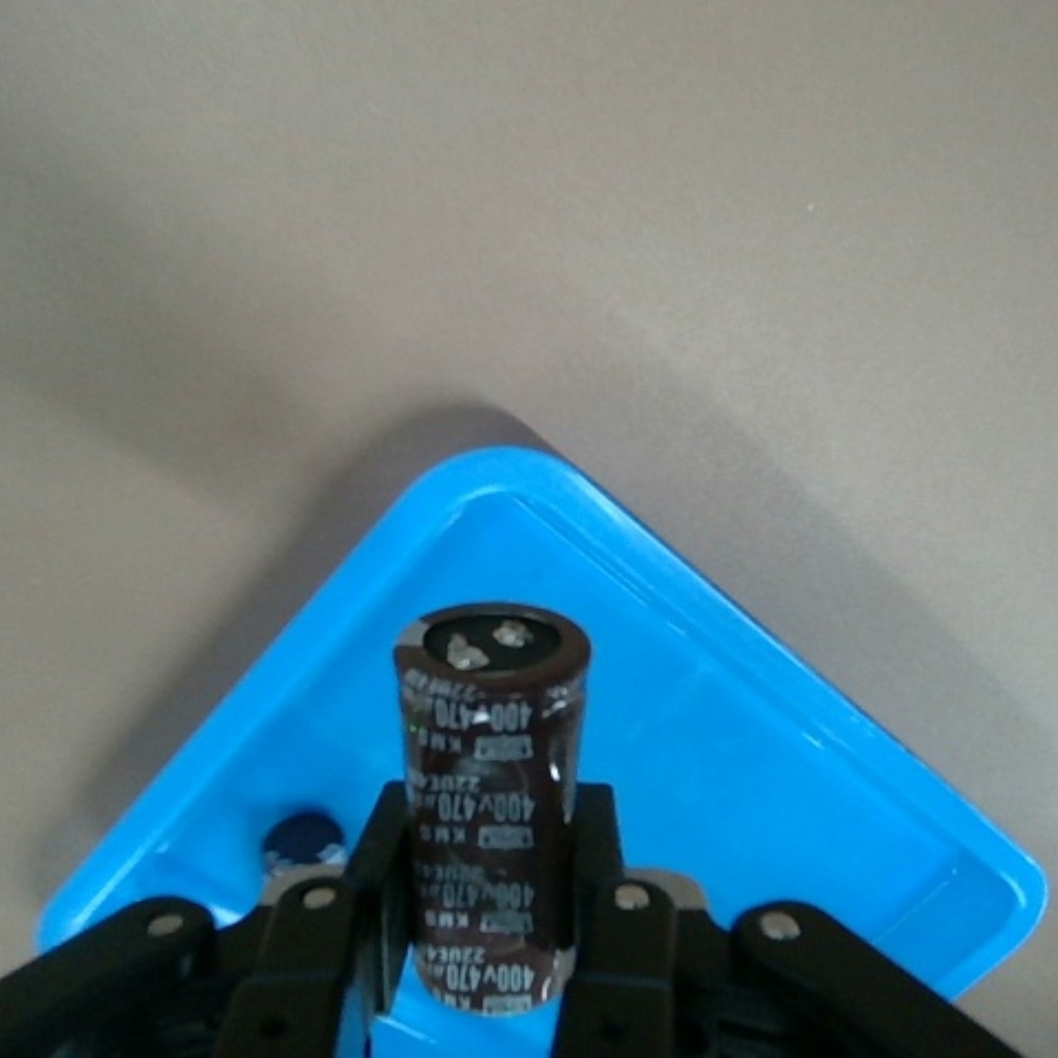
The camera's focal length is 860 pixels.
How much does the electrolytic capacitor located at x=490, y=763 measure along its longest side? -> 6.5 cm.
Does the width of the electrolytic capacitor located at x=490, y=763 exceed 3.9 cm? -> Nope.
